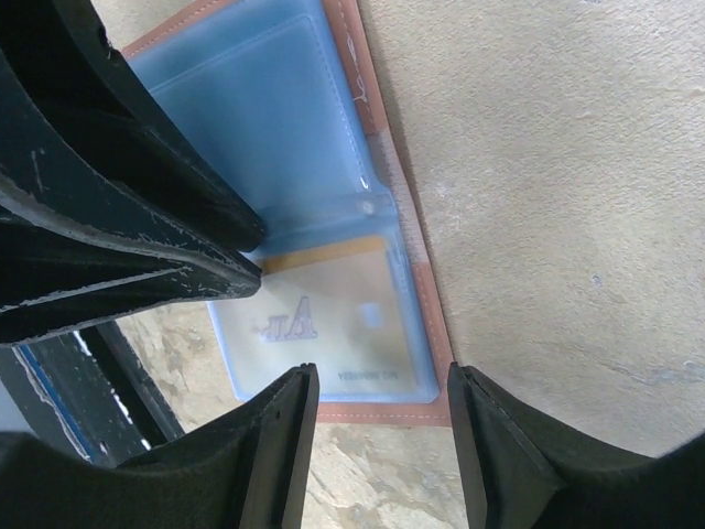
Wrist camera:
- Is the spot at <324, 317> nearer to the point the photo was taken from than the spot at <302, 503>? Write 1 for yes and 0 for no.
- 0
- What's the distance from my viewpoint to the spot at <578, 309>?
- 0.135 meters
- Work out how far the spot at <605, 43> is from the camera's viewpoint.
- 0.113 meters
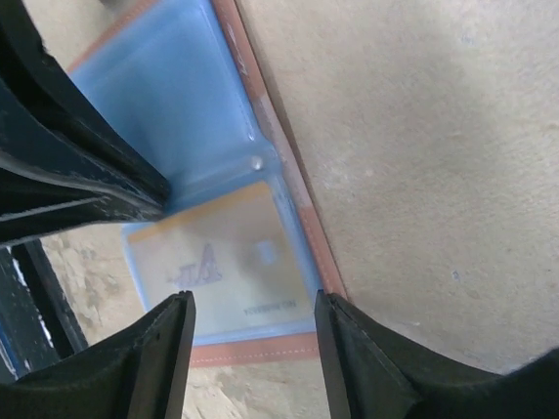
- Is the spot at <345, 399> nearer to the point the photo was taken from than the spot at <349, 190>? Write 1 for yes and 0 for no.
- 1
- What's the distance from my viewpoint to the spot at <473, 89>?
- 0.124 meters
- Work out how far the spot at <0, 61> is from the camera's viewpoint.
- 0.105 meters
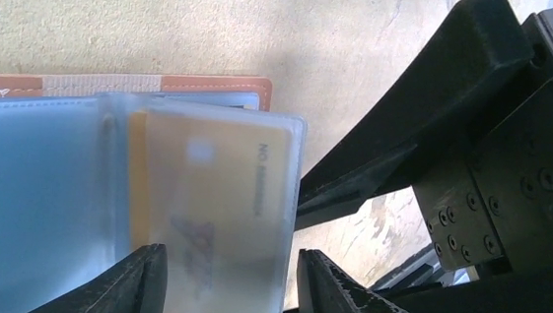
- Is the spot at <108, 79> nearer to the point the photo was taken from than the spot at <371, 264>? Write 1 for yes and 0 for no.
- 1
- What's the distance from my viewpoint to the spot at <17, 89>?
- 0.119 meters
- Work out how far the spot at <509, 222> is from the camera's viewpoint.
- 0.129 meters
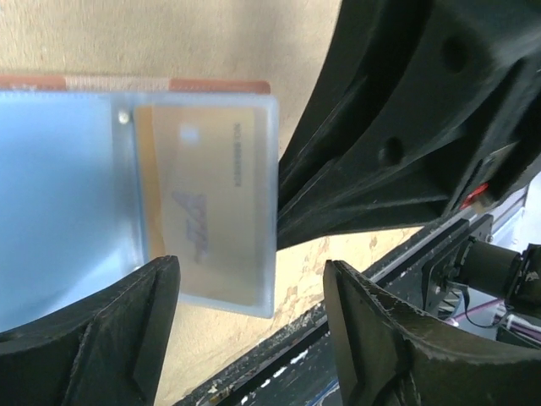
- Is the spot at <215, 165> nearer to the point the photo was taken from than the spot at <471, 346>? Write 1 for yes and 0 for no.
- 0
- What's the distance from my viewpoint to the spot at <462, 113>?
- 0.084 meters
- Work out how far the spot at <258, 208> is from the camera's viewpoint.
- 0.146 meters
